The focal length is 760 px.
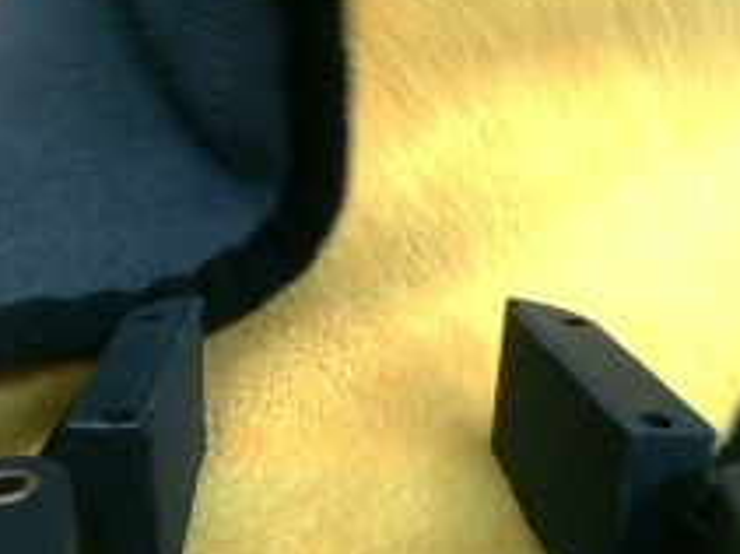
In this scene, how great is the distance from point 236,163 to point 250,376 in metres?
0.037

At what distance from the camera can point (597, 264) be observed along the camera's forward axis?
145 mm

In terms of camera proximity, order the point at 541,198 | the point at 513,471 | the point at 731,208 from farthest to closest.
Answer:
the point at 731,208 > the point at 541,198 > the point at 513,471

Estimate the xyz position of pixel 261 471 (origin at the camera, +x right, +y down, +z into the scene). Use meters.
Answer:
(-0.016, 0.028, 0.106)

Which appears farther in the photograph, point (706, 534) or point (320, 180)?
point (320, 180)

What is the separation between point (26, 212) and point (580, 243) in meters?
0.096

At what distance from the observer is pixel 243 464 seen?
0.106 m

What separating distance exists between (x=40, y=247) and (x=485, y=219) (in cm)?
7.3

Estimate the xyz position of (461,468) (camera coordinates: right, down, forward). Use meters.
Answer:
(0.013, 0.028, 0.111)

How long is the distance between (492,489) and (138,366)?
0.187ft

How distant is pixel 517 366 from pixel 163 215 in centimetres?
5.8

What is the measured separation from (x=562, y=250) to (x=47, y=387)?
9.2cm

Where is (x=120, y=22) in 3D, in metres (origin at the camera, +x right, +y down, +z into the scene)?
(-0.044, -0.045, 0.132)

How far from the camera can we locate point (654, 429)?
7.2 cm

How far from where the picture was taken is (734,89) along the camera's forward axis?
170 millimetres

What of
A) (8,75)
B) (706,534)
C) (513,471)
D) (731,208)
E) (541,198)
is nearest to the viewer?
(706,534)

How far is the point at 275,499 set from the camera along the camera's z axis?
0.104m

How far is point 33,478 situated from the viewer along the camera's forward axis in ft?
0.207

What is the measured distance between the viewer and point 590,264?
0.144 m

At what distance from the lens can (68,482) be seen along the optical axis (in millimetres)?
63

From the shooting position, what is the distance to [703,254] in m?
0.156

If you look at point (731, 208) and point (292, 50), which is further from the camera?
point (731, 208)

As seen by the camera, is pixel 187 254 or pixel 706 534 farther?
pixel 187 254
